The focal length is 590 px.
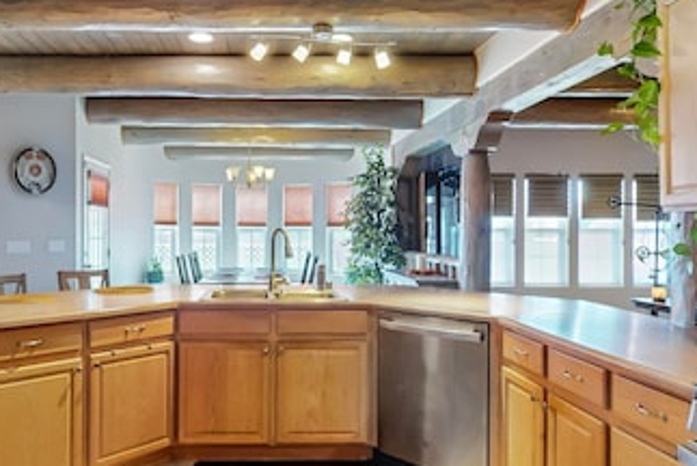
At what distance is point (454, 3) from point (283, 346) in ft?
6.61

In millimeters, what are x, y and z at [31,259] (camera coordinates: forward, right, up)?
(5404, -3086, -264)

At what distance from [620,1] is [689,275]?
1.27 metres

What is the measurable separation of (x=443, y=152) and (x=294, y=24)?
3956mm

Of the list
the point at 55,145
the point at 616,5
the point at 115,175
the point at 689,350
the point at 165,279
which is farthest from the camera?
the point at 165,279

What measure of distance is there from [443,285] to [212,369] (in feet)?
11.8

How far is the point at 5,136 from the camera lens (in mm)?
5363

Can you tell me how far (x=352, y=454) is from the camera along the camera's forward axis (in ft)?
10.6

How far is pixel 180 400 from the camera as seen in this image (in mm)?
3090

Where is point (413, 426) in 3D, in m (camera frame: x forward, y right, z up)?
(3.06, 0.31, -1.00)

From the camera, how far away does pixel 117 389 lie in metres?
2.78

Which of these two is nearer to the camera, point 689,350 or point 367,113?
point 689,350

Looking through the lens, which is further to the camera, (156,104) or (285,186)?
(285,186)

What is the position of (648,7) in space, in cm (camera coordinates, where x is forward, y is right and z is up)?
(229, 105, 80)

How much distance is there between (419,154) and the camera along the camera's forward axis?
279 inches

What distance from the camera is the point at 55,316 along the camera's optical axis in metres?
2.51

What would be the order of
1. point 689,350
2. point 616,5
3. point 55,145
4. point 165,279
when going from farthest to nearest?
point 165,279
point 55,145
point 616,5
point 689,350

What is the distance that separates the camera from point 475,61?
16.2 ft

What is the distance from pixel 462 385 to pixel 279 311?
1002 millimetres

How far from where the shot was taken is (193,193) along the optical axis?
9.68m

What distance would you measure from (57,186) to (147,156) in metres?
3.38

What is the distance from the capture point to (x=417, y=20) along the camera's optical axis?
129 inches

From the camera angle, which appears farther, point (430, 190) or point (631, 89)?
point (430, 190)
